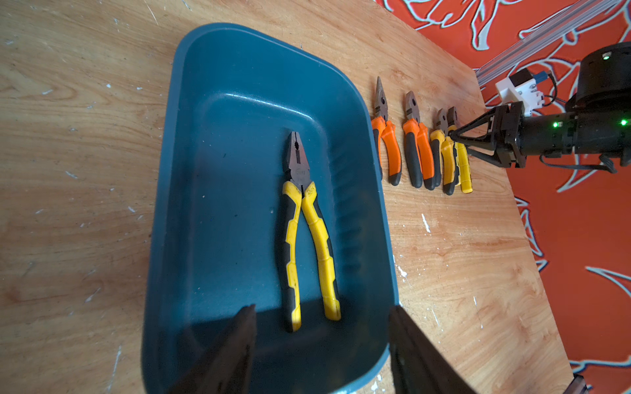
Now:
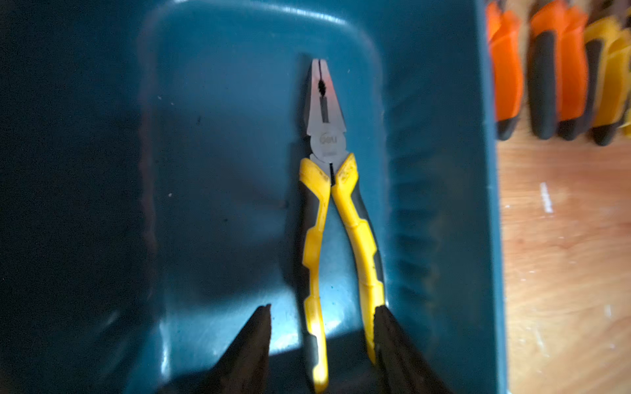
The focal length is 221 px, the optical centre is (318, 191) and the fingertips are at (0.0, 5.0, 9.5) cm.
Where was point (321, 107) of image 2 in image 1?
[296, 155]
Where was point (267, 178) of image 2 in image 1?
[262, 194]
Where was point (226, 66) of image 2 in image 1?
[242, 129]
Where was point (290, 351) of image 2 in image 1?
[273, 309]
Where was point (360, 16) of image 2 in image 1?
[315, 113]
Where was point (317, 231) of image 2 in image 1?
[294, 222]
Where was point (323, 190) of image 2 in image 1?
[298, 199]
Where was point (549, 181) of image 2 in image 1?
[426, 213]
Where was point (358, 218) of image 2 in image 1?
[317, 217]
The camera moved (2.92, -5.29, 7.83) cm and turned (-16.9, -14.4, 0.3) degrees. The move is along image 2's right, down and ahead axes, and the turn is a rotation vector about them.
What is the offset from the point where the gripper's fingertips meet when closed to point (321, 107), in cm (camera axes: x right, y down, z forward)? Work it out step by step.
Match in image 1: (296, 155)
Lens distortion: small
Corrected for the turn = (296, 155) rotated by (16.9, 14.4, -0.3) degrees = (353, 82)
Disparity in x = 353 - 321 = 32 px
Pixels from centre = 353 - 318 = 35 px
Depth = (focal length × move right - pixels from centre × move ahead) / disparity = (221 × 2.92 - 35 × 7.83) / 32 = (645.32 - 274.05) / 32 = 371.27 / 32 = 11.6 cm
Right of the camera ≈ 0.1 cm
Down from the camera ≈ -4.1 cm
Offset = (right, down, depth) - fingertips = (0.1, -4.1, 11.6) - (0.0, 5.0, 9.5) = (0.1, -9.1, 2.1) cm
Would closing now pinch that exact spot? no
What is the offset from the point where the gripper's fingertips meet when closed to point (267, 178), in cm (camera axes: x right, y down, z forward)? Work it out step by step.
Match in image 1: (262, 194)
Lens distortion: small
Corrected for the turn = (262, 194) rotated by (16.9, 14.4, -0.3) degrees = (318, 128)
Disparity in x = 318 - 267 = 51 px
Pixels from centre = 318 - 318 = 0 px
Depth = (focal length × move right - pixels from centre × move ahead) / disparity = (221 × 2.92 - 0 × 7.83) / 51 = (645.32 - 0) / 51 = 645.32 / 51 = 12.7 cm
Right of the camera = (x - centre x) × depth / focal length = (267 - 318) × 12.7 / 221 = -2.9 cm
Down from the camera = (y - centre y) × depth / focal length = (178 - 191) × 12.7 / 221 = -0.7 cm
Offset = (right, down, depth) - fingertips = (-2.9, -0.7, 12.7) - (0.0, 5.0, 9.5) = (-2.9, -5.7, 3.2) cm
Would closing now pinch that exact spot? no
